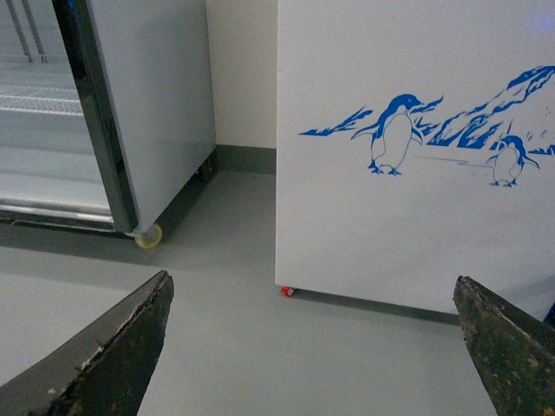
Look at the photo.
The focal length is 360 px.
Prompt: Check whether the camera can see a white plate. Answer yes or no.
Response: No.

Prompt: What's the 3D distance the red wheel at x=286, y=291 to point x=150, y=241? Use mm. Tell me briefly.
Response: About 387mm, straight-line.

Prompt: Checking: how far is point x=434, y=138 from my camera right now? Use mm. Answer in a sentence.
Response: The camera is 498mm from point x=434, y=138.

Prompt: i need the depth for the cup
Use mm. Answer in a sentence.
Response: I can't spot any cup.

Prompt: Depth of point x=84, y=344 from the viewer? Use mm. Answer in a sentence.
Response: Point x=84, y=344 sits about 69mm away.

